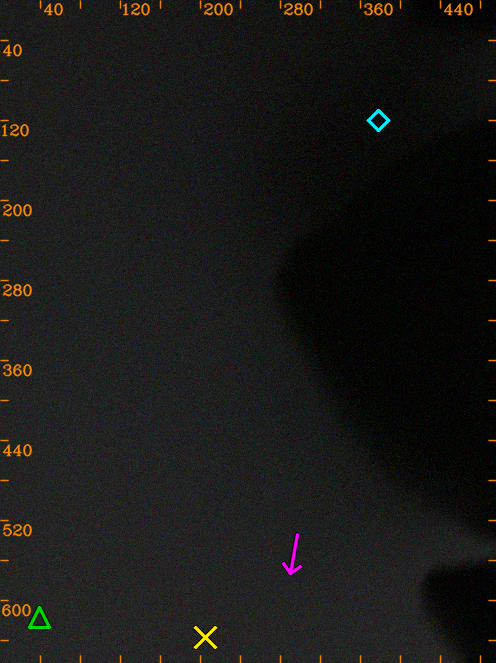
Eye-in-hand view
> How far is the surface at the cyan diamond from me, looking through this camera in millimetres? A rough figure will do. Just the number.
134
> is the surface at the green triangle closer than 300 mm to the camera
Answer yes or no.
Yes.
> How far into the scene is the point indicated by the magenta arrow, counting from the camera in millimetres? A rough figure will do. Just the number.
137
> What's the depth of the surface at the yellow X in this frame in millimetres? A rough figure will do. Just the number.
134
